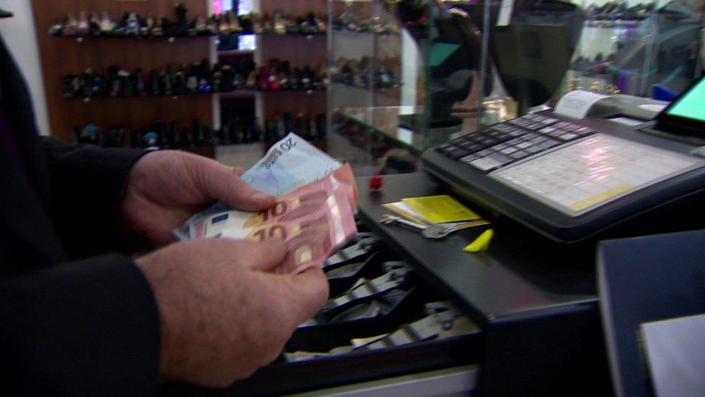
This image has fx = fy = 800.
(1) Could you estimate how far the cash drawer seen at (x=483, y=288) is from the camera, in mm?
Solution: 538 mm
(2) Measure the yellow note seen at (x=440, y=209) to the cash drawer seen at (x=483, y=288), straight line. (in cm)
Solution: 16 cm
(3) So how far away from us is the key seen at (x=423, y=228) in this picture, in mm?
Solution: 640 mm
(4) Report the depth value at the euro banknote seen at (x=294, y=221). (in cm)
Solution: 57 cm
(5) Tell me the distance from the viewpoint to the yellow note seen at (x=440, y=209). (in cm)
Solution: 69 cm
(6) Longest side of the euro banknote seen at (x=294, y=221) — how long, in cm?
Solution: 12 cm
